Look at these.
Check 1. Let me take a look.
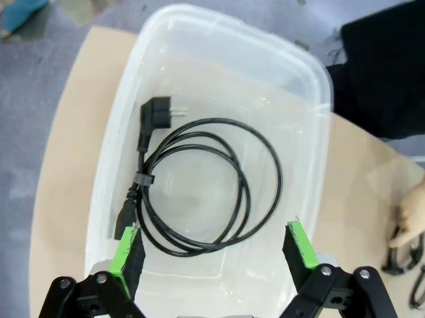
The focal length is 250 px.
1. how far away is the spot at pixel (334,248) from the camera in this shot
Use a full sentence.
From the lens, the spot at pixel (334,248) is about 401 mm away.
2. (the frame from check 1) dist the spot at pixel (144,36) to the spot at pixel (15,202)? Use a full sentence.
The spot at pixel (144,36) and the spot at pixel (15,202) sit about 1203 mm from each other.
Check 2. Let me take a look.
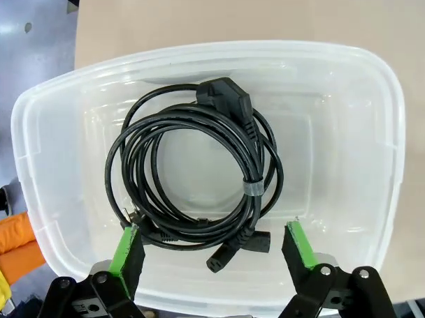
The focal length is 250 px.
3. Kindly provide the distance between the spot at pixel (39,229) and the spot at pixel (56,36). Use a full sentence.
The spot at pixel (39,229) and the spot at pixel (56,36) sit about 1511 mm from each other.
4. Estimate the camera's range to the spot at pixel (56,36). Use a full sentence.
The picture puts the spot at pixel (56,36) at a depth of 1224 mm.
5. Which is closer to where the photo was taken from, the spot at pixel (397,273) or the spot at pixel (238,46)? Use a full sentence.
Comparing the spot at pixel (397,273) with the spot at pixel (238,46), the nearer to the camera is the spot at pixel (238,46).
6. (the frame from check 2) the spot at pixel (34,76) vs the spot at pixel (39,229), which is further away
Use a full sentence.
Of the pair the spot at pixel (34,76) and the spot at pixel (39,229), the one farther out is the spot at pixel (34,76).
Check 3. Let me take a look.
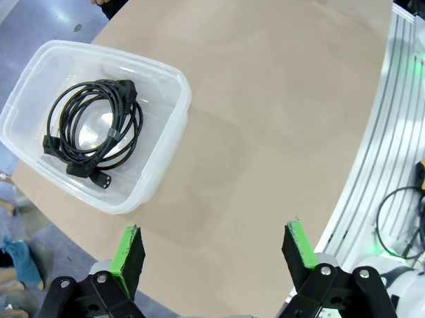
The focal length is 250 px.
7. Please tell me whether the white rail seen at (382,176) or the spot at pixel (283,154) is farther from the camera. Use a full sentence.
Comparing the spot at pixel (283,154) and the white rail seen at (382,176), the more distant object is the white rail seen at (382,176).
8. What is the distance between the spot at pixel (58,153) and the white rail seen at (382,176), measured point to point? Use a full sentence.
Measured in 3D, the distance from the spot at pixel (58,153) to the white rail seen at (382,176) is 701 mm.
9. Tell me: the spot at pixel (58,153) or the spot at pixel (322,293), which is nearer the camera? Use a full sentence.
Of the spot at pixel (58,153) and the spot at pixel (322,293), the one in front from the camera's view is the spot at pixel (322,293).
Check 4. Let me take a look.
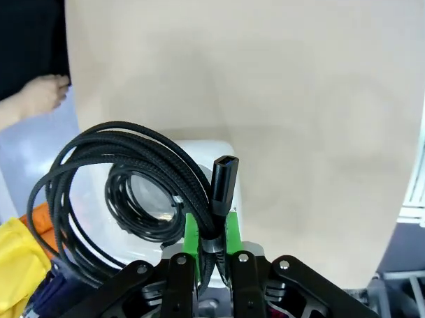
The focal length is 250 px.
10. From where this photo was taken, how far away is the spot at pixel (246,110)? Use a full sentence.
In this image, the depth of the spot at pixel (246,110) is roughly 353 mm.
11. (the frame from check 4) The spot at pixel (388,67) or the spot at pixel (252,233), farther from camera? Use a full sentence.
Between the spot at pixel (388,67) and the spot at pixel (252,233), the more distant from the lens is the spot at pixel (252,233).
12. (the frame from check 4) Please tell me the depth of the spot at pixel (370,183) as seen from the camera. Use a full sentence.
The distance from the camera to the spot at pixel (370,183) is 334 mm.
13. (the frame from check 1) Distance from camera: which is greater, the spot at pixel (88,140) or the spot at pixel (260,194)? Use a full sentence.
Between the spot at pixel (88,140) and the spot at pixel (260,194), the object deeper in the scene is the spot at pixel (260,194).
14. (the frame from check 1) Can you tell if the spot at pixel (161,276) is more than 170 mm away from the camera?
yes
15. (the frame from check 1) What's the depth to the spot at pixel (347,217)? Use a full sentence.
Relative to the camera, the spot at pixel (347,217) sits at a depth of 412 mm.
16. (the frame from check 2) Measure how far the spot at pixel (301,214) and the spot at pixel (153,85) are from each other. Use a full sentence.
A straight line from the spot at pixel (301,214) to the spot at pixel (153,85) would be 218 mm long.
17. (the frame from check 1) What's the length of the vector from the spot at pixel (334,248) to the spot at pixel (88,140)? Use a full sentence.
The distance from the spot at pixel (334,248) to the spot at pixel (88,140) is 431 mm.
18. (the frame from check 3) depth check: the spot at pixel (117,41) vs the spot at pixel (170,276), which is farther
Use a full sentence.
Of the two, the spot at pixel (117,41) and the spot at pixel (170,276), the farther is the spot at pixel (117,41).
